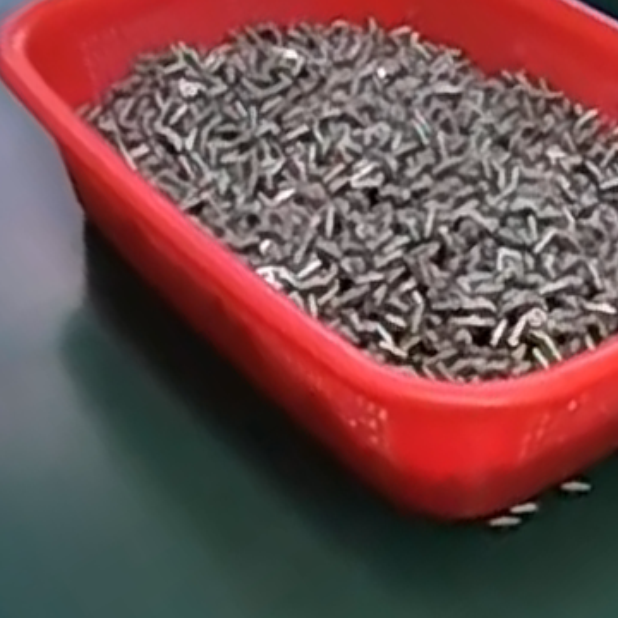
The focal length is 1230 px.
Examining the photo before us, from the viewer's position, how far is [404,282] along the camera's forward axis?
39.4cm

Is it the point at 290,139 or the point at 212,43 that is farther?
the point at 212,43

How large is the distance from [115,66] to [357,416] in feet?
0.71

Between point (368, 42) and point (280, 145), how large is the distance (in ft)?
0.30

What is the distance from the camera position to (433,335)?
38.2cm

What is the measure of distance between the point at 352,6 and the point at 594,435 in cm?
26.1

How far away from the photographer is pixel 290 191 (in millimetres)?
438

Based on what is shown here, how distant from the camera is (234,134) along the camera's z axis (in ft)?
1.57

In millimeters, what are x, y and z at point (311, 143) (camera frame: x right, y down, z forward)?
(1, -61, 461)

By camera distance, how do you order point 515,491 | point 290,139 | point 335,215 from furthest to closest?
point 290,139 → point 335,215 → point 515,491

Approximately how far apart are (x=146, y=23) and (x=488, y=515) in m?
0.26

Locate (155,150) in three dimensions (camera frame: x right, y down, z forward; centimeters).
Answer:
(-5.6, -5.9, 46.9)

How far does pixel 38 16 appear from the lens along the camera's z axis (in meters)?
0.49

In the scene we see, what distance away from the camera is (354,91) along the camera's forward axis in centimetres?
47.7

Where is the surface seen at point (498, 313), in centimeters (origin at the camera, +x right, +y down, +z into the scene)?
(6.0, 0.1, 38.3)

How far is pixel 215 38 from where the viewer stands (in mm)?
537

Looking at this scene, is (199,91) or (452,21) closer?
(199,91)

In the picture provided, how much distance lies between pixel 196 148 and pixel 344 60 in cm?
7.8

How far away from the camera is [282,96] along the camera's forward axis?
49.3 cm

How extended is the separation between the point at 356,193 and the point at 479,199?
0.141 ft

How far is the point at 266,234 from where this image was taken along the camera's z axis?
16.50 inches

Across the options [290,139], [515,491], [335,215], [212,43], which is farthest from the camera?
[212,43]

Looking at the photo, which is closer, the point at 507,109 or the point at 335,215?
the point at 335,215
